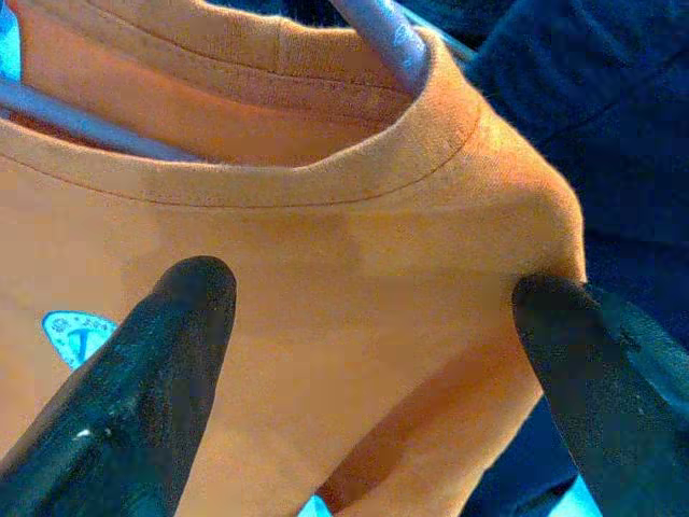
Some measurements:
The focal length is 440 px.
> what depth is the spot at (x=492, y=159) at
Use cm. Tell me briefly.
The spot at (x=492, y=159) has a depth from the camera of 8.2 centimeters.
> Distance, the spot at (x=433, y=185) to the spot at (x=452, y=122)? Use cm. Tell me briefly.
Measured in 3D, the distance from the spot at (x=433, y=185) to the spot at (x=452, y=122) is 1.2 centimeters.
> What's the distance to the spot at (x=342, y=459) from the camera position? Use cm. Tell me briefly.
In this image, the depth of the spot at (x=342, y=459) is roughly 17.5 centimeters.
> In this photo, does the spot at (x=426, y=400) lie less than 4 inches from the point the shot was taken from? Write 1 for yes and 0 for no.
0
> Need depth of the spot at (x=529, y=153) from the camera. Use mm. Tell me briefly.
In this image, the depth of the spot at (x=529, y=153) is roughly 85 millimeters.
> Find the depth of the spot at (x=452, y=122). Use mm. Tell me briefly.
The range from the camera to the spot at (x=452, y=122) is 77 millimeters.
